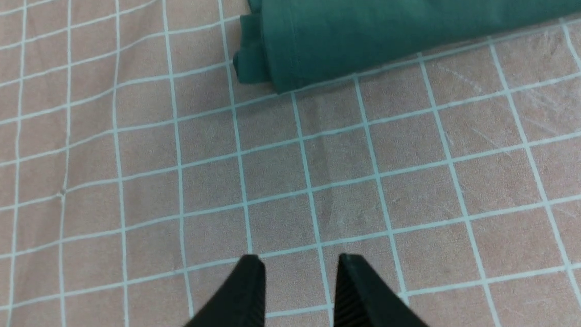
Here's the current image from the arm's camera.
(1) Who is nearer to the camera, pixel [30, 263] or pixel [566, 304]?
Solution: pixel [566, 304]
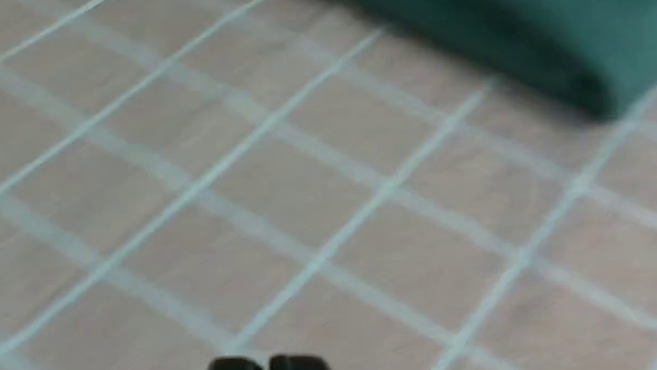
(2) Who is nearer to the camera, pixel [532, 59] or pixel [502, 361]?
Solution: pixel [502, 361]
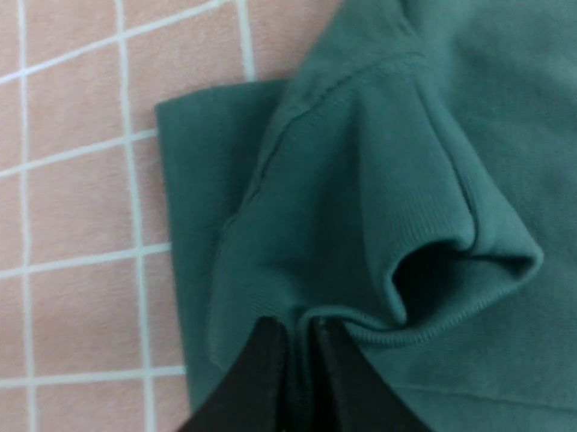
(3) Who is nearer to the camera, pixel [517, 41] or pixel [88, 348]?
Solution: pixel [517, 41]
